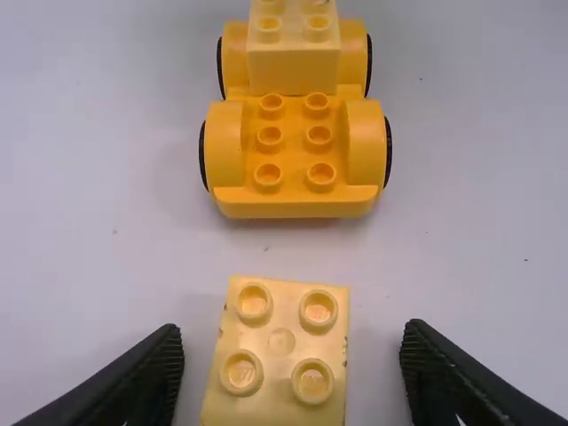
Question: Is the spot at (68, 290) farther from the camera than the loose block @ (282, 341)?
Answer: Yep.

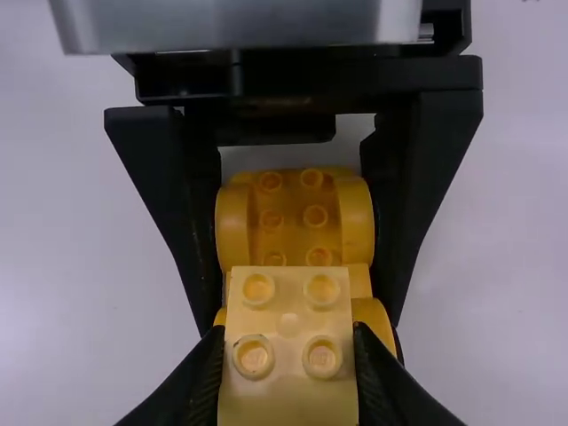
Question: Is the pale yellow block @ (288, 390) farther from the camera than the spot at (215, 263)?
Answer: Nope.

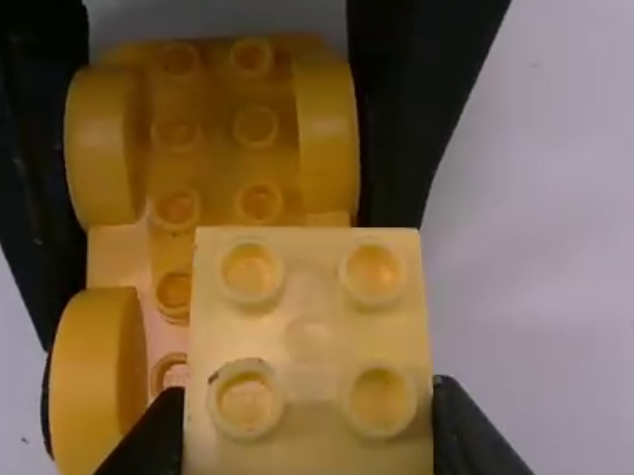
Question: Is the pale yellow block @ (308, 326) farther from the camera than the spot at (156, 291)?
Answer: Nope.

